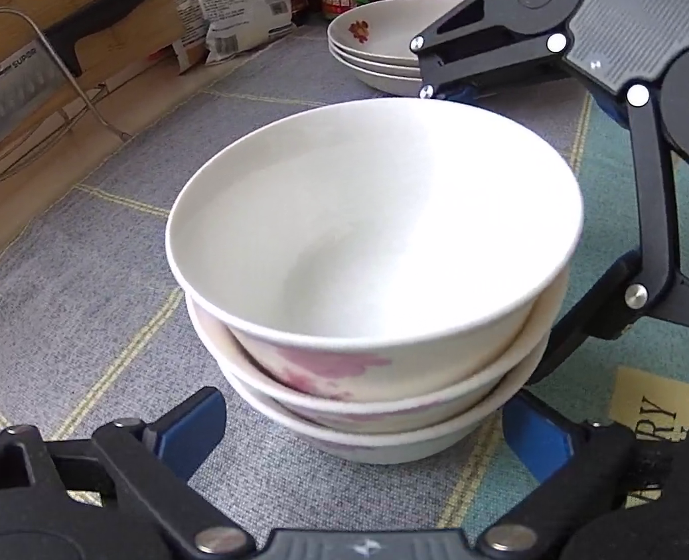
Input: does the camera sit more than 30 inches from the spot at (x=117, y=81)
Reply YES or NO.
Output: NO.
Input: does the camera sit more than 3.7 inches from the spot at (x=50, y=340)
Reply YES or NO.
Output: YES.
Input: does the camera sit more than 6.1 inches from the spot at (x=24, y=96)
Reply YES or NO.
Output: YES.
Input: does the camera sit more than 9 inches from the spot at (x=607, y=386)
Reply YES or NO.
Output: NO.
